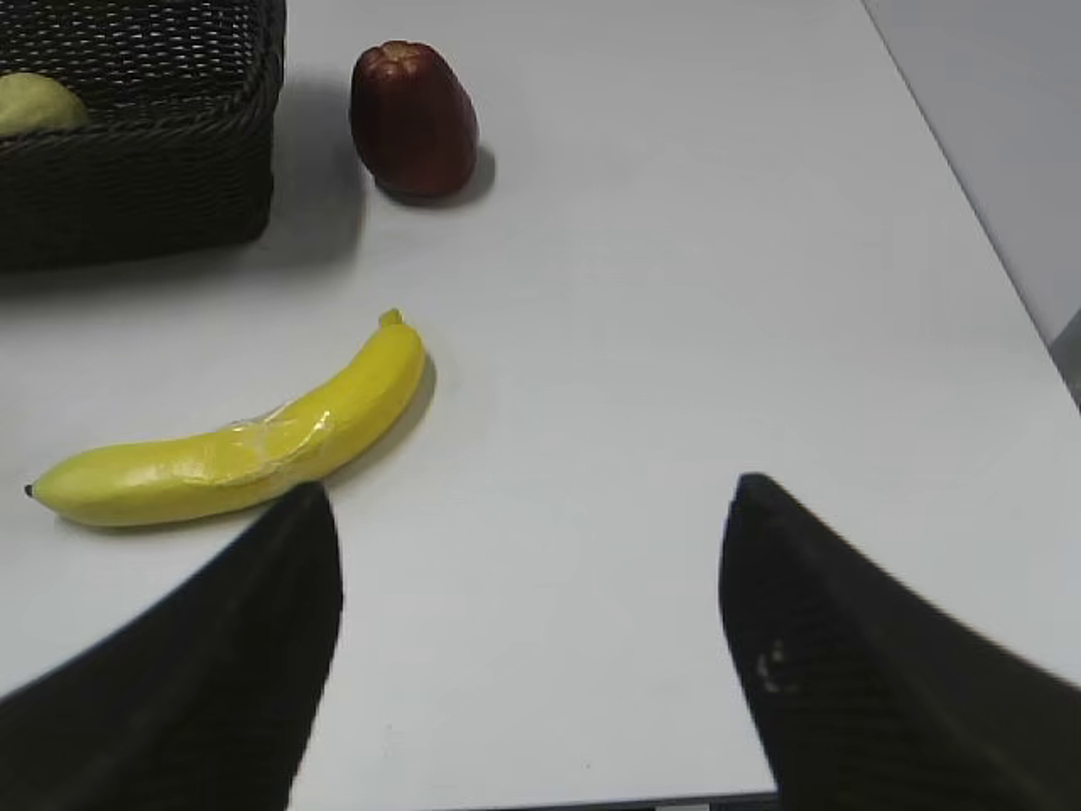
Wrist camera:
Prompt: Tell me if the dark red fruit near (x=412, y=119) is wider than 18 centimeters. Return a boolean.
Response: false

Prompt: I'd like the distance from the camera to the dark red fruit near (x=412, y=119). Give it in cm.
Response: The dark red fruit near (x=412, y=119) sits about 48.1 centimeters away.

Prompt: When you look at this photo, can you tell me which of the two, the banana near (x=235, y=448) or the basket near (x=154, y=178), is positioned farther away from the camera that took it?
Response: Farther: the basket

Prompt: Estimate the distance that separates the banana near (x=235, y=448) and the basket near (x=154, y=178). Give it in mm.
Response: I get 161 millimeters.

